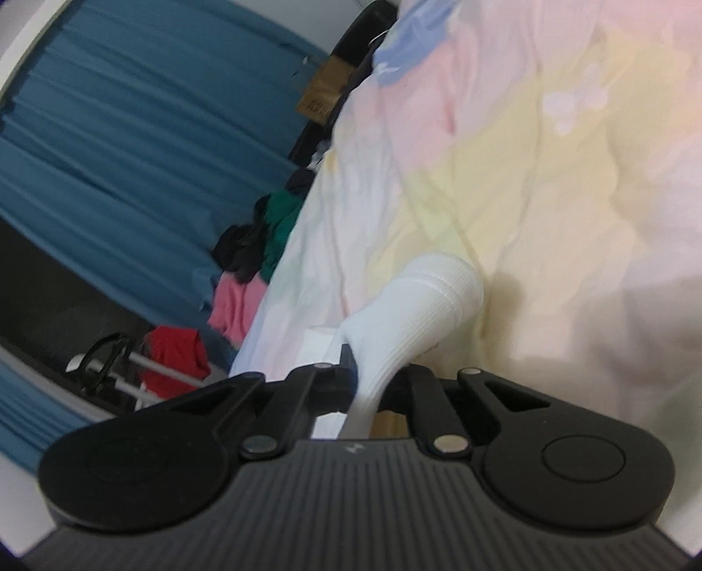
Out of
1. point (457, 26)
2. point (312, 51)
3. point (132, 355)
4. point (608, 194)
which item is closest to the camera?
point (608, 194)

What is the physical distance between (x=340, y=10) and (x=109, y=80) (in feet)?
3.912

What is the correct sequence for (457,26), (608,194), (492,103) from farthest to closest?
(457,26), (492,103), (608,194)

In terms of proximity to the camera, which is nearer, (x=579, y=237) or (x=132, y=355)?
(x=579, y=237)

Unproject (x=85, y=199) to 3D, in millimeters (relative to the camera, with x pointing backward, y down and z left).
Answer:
(-1138, -366, 1306)

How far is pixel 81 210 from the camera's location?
1.135 metres

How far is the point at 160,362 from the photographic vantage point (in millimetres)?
1126

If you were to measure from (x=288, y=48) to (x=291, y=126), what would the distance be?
479mm

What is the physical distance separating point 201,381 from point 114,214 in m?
0.892

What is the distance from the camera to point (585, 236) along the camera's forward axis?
0.507ft

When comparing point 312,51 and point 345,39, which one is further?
point 312,51

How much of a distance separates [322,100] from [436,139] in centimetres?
115.1

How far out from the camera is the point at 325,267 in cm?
40.9

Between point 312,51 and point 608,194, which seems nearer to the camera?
point 608,194

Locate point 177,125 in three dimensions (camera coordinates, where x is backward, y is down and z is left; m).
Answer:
(-1.284, -0.722, 0.861)

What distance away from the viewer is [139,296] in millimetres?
1307

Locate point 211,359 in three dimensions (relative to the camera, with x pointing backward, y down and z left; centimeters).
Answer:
(-129.8, 36.8, 63.1)

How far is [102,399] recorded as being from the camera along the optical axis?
4.537ft

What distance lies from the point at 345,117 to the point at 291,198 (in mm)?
549

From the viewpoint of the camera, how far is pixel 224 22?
1244mm

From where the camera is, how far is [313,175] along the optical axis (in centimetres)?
117.3

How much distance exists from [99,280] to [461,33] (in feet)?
5.377

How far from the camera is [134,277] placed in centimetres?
129.5
